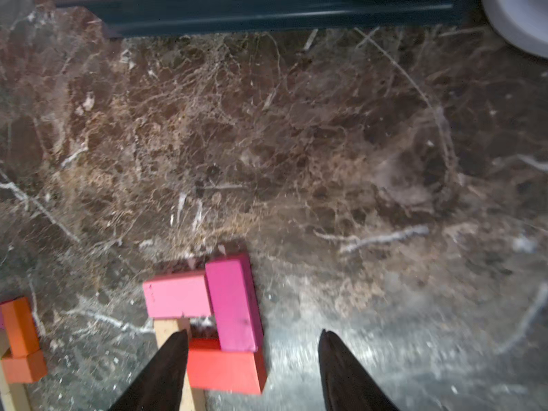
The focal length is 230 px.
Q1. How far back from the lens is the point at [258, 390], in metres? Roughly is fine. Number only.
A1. 0.15

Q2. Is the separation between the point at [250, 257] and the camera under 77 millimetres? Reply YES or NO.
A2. NO.

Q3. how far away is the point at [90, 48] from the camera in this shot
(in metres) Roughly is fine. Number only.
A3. 0.19

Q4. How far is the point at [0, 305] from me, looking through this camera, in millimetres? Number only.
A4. 237

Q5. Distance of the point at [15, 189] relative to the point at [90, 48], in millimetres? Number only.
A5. 182

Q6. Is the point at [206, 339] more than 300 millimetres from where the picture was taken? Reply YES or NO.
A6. NO.

